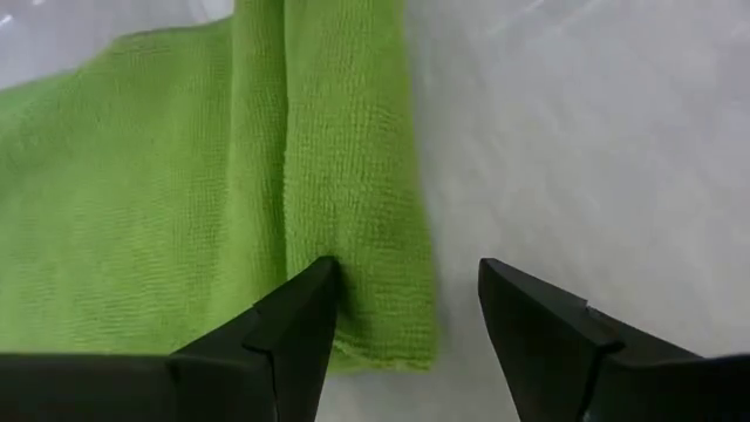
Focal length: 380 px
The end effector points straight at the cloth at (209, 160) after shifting 7 cm left and 3 cm up.
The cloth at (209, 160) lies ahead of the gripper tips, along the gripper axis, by 4 cm.
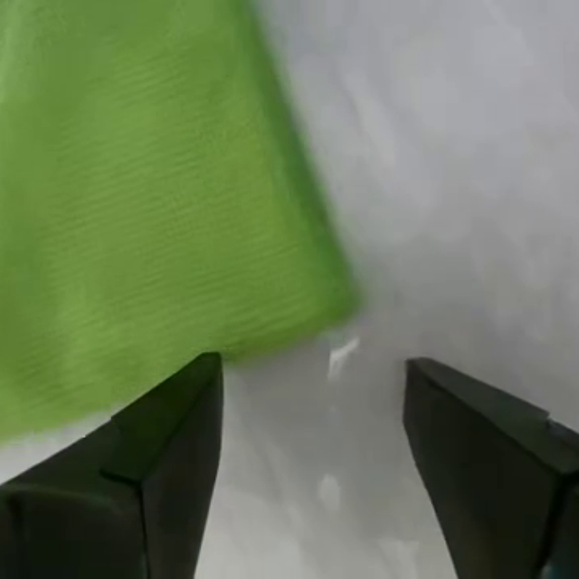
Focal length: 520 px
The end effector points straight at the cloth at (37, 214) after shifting 7 cm left and 3 cm up.
